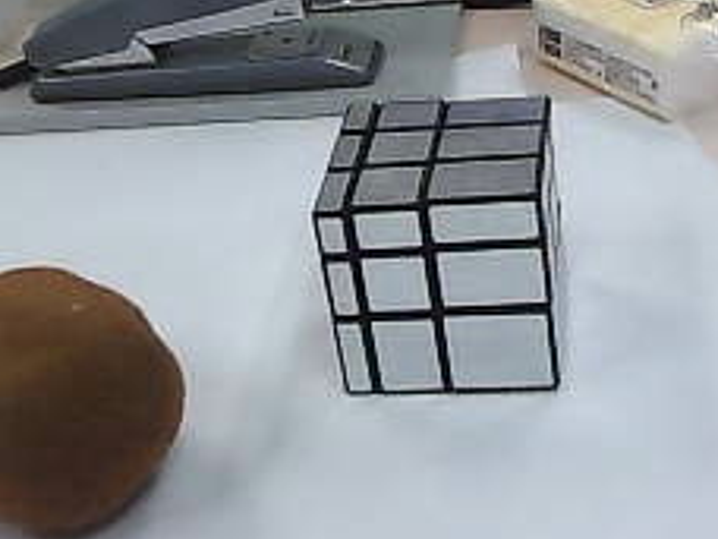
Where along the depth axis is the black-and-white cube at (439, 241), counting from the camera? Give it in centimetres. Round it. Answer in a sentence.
Along the camera's viewing axis, the black-and-white cube at (439, 241) is 35 centimetres out.
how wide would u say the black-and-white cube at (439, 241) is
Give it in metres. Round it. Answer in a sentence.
The breadth of the black-and-white cube at (439, 241) is about 0.06 metres.
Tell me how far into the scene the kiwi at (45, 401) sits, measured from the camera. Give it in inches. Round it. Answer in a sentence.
Looking through the camera, the kiwi at (45, 401) is about 13 inches away.
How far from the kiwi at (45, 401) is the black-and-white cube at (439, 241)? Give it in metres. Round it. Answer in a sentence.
distance from the black-and-white cube at (439, 241) to the kiwi at (45, 401) is roughly 0.10 metres
